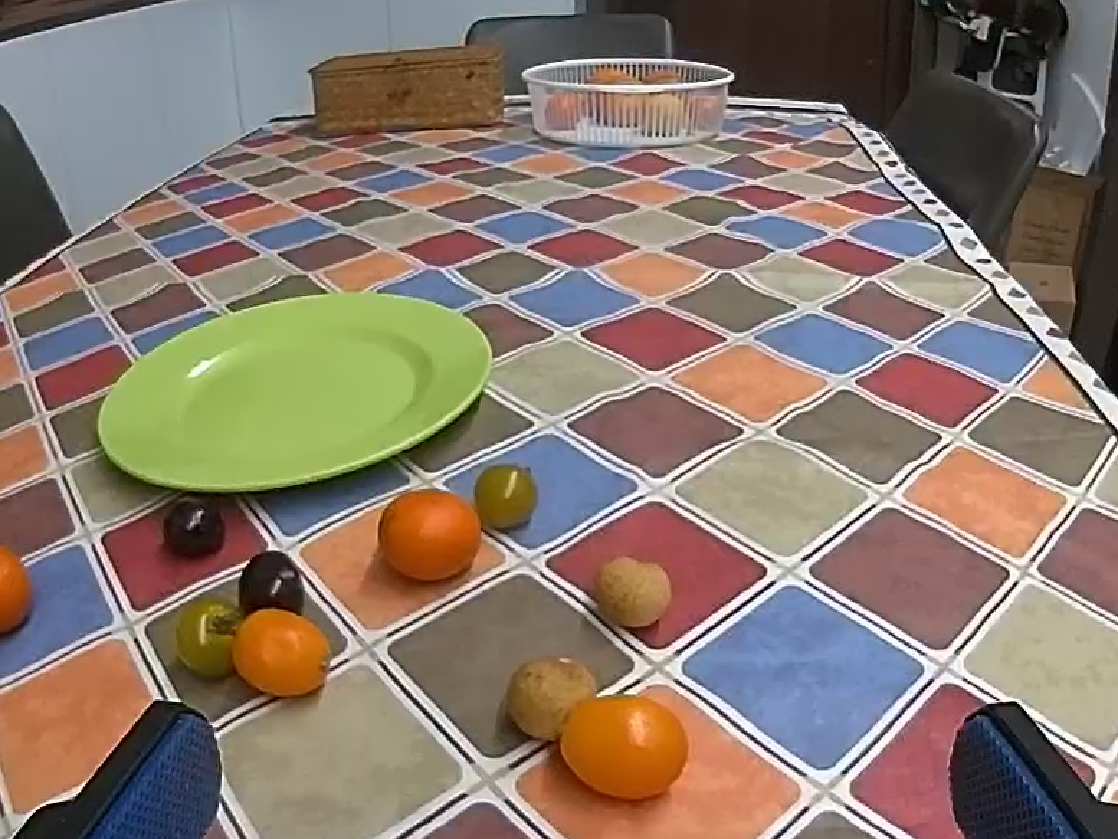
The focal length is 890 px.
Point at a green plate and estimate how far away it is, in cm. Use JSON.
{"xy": [304, 390], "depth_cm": 48.1}
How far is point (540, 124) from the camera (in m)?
1.033
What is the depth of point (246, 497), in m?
0.400
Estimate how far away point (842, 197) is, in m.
0.812
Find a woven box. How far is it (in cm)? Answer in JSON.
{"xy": [376, 91], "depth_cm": 108.8}
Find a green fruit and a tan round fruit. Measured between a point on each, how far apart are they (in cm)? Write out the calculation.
Green fruit: at (504, 487), depth ≈ 37.0 cm
Tan round fruit: at (544, 688), depth ≈ 27.1 cm
Gap in the image plane ≈ 6.2 cm
Depth gap = 37.0 - 27.1 = 9.9 cm
Straight-line distance = √(gap in the image plane² + depth gap²) = √(6.2² + 9.9²) = 11.7 cm
